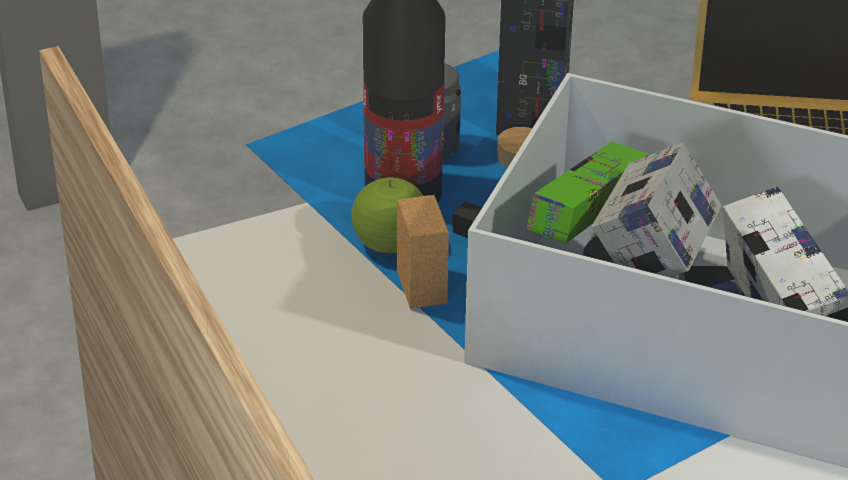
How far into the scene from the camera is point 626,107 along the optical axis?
2095 millimetres

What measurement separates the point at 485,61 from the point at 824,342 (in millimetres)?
767

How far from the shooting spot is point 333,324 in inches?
80.14

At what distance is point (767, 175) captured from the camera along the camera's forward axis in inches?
81.76

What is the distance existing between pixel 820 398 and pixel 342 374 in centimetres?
47.5

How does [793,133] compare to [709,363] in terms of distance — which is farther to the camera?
[793,133]

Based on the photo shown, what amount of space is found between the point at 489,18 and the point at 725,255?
206.1 centimetres

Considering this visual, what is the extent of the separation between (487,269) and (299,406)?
232 millimetres

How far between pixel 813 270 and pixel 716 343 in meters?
0.145

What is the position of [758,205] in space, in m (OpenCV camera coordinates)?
(0.340, -0.035, 1.988)

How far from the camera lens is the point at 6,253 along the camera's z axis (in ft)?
11.414

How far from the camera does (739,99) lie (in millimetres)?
2350

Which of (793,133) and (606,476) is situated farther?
(793,133)

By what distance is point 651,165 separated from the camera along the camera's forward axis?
1924 millimetres

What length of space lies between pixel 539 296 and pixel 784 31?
1.935 ft

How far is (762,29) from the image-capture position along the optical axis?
7.548 feet

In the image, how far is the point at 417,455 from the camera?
1884mm

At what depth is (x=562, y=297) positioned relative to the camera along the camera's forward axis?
1.888 meters

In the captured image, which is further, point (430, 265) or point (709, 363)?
point (430, 265)

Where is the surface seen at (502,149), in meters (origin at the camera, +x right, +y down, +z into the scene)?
(0.090, -0.104, 2.249)

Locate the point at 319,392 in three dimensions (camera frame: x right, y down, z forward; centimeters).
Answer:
(-10.4, 15.2, 195.3)
